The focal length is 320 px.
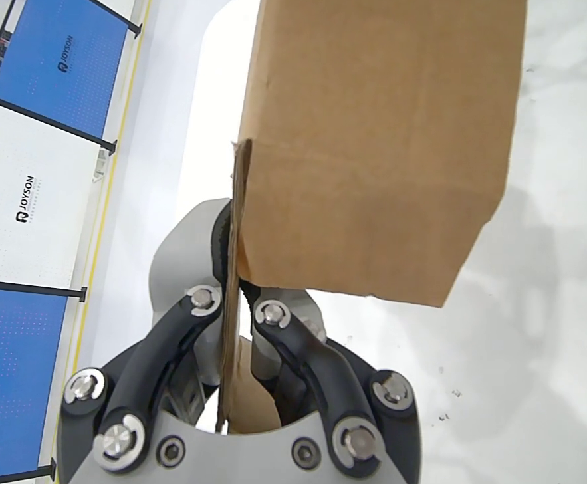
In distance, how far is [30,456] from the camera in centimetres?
196.6

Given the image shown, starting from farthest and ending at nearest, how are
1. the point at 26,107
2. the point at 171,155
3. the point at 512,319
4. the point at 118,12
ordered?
the point at 118,12 > the point at 26,107 > the point at 171,155 > the point at 512,319

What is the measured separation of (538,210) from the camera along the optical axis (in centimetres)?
24.7

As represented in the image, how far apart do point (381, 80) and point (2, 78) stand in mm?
3169

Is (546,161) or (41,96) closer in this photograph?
(546,161)

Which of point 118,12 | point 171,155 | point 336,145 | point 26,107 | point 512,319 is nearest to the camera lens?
point 336,145

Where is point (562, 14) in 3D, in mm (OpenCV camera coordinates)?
(211, -176, 256)

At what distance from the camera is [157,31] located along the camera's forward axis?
2520 mm

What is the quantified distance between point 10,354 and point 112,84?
2.409 m

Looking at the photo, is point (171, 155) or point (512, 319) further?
point (171, 155)

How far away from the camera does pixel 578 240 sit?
0.756ft

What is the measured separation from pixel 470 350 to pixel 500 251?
0.076m

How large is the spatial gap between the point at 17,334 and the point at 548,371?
9.261 ft

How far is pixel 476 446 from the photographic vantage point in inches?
9.39

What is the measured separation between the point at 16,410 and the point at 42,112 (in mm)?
2289

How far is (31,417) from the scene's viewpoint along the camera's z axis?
78.62 inches

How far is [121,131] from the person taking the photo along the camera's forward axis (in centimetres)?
254.6

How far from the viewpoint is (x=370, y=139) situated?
0.290 ft

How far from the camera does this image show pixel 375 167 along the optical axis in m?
0.091

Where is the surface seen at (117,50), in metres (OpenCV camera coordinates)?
(-1.643, -1.827, 2.680)

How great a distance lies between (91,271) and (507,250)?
8.950 ft

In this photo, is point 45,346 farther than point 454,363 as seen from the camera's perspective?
Yes

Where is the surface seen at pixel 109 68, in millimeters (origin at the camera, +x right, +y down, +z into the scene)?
(-1681, -1611, 2607)
